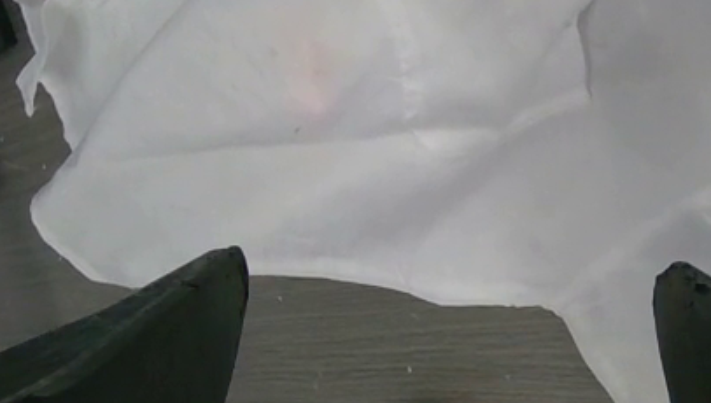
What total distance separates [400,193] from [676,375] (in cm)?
23.5

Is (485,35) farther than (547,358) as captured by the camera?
No

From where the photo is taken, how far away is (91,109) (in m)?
0.527

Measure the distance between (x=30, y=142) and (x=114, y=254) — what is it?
0.449ft

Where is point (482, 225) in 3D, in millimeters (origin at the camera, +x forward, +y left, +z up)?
(308, -53, -10)

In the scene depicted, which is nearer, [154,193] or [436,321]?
[436,321]

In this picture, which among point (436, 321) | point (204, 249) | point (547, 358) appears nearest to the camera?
point (547, 358)

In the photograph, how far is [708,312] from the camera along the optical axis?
4.27 inches

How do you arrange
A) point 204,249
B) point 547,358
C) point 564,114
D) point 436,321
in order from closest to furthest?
point 564,114 < point 547,358 < point 436,321 < point 204,249

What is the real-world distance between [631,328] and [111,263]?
35.3cm

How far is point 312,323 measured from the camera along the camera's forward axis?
0.448 m

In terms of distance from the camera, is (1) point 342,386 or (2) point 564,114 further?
(1) point 342,386

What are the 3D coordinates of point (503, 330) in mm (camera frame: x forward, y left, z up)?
(359, -72, -62)

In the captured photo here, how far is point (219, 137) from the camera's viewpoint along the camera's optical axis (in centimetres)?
42.0

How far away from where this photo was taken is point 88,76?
51.8 centimetres

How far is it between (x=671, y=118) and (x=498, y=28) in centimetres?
8.8

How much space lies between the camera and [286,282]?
1.489ft

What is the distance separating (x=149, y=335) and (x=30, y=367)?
0.018 metres

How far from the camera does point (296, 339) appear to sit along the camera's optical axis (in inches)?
18.18

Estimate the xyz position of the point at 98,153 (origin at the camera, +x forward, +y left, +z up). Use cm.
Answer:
(46.8, 14.8, 2.9)

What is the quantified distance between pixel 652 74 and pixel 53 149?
18.07 inches

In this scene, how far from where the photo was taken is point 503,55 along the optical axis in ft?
1.010

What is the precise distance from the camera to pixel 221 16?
0.387 metres
